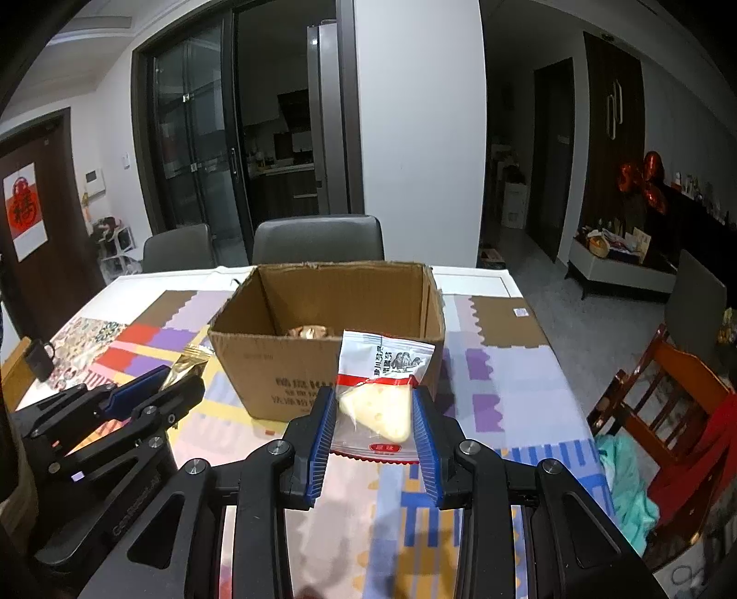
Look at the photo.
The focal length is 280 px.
**Question:** What distance separates the pale yellow wedge near (383, 392) from the camera? Answer in a sentence.
**Answer:** Seen from the camera, the pale yellow wedge near (383, 392) lies at a depth of 0.113 meters.

**Question:** Work out how far the spot at pixel (206, 321) is from the camera's viewpoint. Answer in a sentence.
**Answer:** The spot at pixel (206, 321) has a depth from the camera of 0.532 meters.

**Question:** Quick one: the spot at pixel (372, 101) or the spot at pixel (362, 307), which is farther out from the camera? Answer in a sentence.
**Answer:** Between the spot at pixel (362, 307) and the spot at pixel (372, 101), the one lying at greater depth is the spot at pixel (372, 101).

**Question:** I need to know: is the spot at pixel (444, 389) nearer the camera than the spot at pixel (231, 487) is?
**Answer:** no

**Question:** How far off is the spot at pixel (255, 270) from whoever took this picture? Answer in a sentence.
**Answer:** In camera coordinates, the spot at pixel (255, 270) has a depth of 0.356 meters.

**Question:** Tell me the distance from the viewpoint to the spot at pixel (278, 315). Answer in a sentence.
**Answer:** The spot at pixel (278, 315) sits 0.407 meters from the camera.

